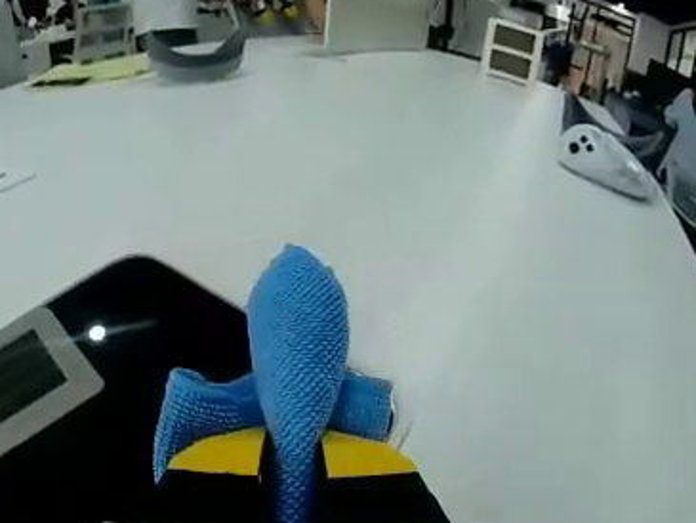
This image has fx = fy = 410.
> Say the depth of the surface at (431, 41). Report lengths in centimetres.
166.9
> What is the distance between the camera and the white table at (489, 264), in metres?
0.245
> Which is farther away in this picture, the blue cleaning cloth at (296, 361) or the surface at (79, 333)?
surface at (79, 333)
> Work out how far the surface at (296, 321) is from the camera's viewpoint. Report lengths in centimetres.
11.7
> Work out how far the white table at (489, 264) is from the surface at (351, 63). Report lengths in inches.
29.4
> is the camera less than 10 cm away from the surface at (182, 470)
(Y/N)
Y.
